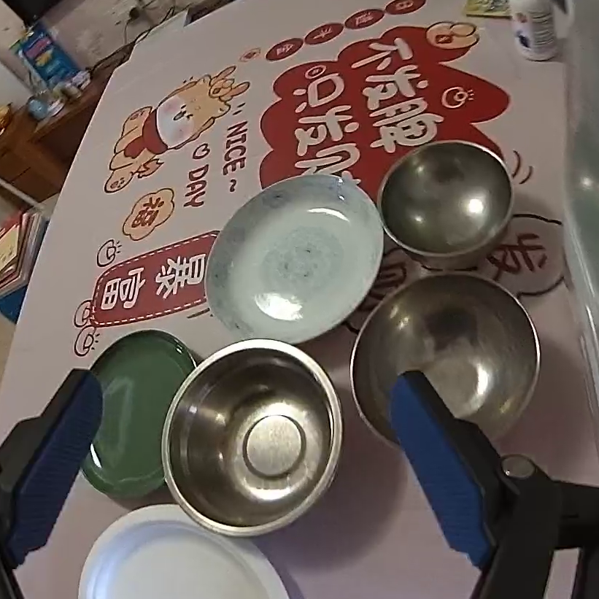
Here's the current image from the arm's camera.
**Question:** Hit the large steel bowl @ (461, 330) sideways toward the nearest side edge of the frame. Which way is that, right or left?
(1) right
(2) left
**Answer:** 1

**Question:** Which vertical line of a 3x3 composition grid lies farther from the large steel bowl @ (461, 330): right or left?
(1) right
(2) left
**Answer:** 2

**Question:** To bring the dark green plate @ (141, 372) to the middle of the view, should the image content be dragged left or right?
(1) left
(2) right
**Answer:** 2

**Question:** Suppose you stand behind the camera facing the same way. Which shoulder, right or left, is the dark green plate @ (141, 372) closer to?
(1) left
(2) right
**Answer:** 1

